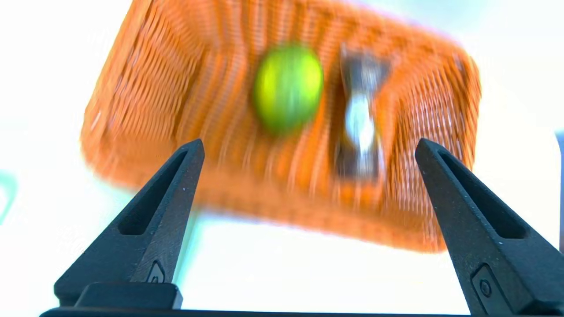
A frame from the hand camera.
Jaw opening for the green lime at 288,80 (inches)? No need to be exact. 2 inches
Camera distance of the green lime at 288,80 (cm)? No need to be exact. 23 centimetres
